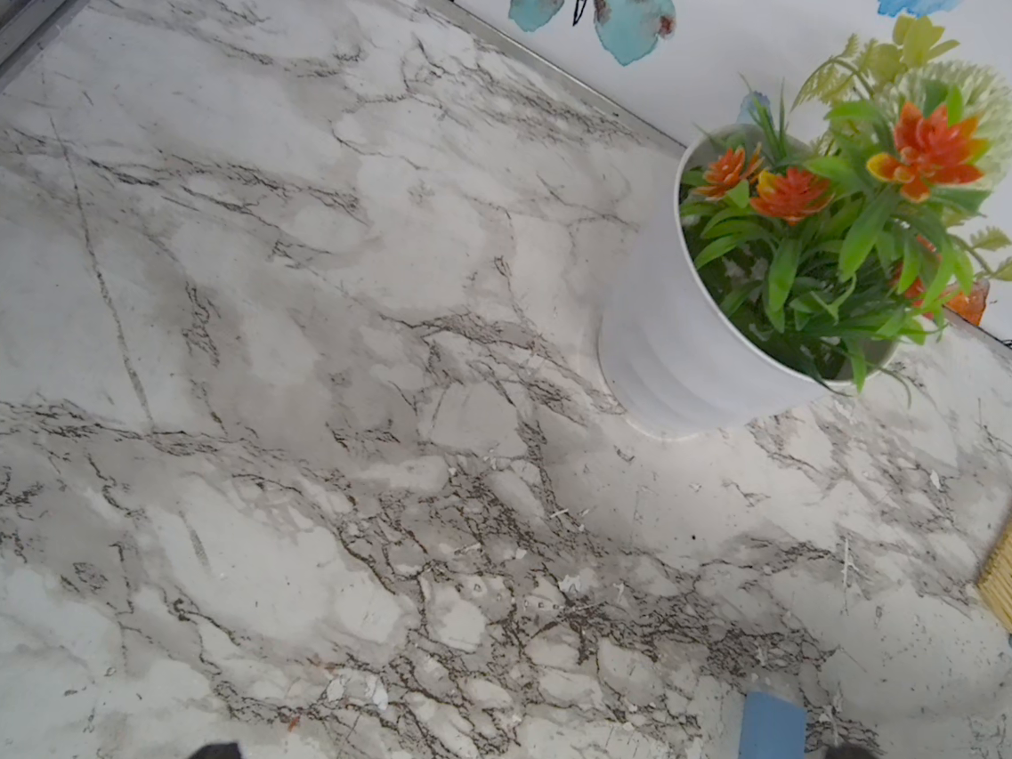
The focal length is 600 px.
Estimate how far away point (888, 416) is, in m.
0.432
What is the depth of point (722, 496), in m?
0.361
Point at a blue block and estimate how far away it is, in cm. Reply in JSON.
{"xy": [771, 737], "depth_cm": 30.7}
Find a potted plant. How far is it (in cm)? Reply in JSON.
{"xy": [806, 254], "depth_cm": 22.9}
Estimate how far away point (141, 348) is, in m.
0.278
